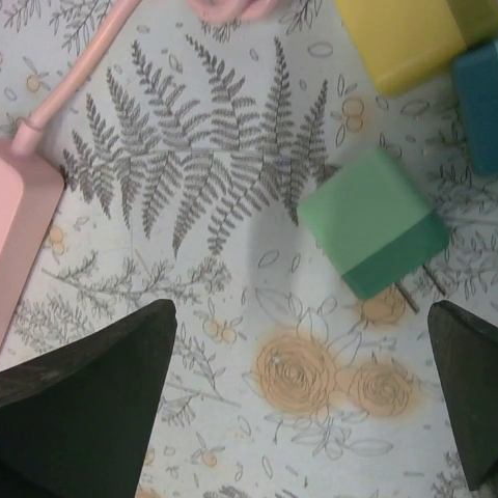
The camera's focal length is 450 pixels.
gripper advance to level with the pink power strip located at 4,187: 8.0 cm
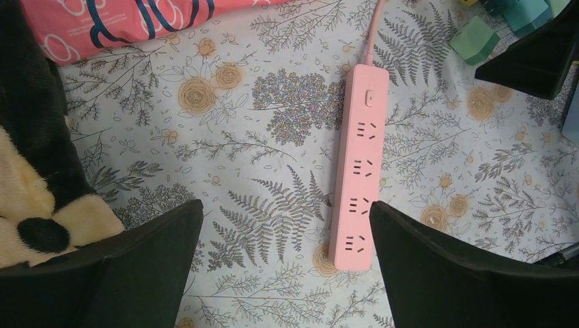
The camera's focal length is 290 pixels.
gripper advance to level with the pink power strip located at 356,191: 10.6 cm
